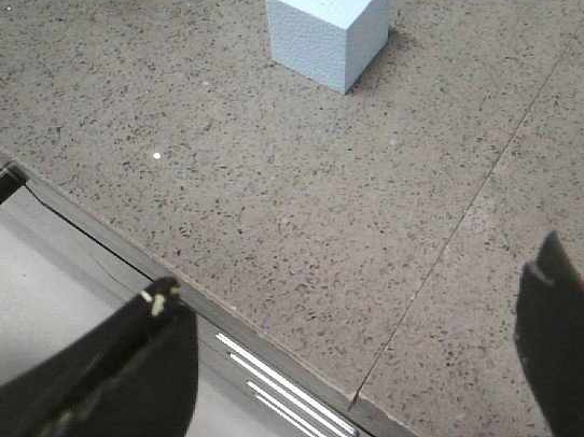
- lateral delta fingertips to the block @ (x=329, y=5)
Report lengths in millimeters.
- Left 12mm.
- Tell me whether the hand should shift up or down, as the wrist camera sees it, to point at the block @ (x=329, y=5).
- Up.
- How far forward until the jaws are level with the block @ (x=329, y=5)? Report lengths in millimeters.
- 236mm.
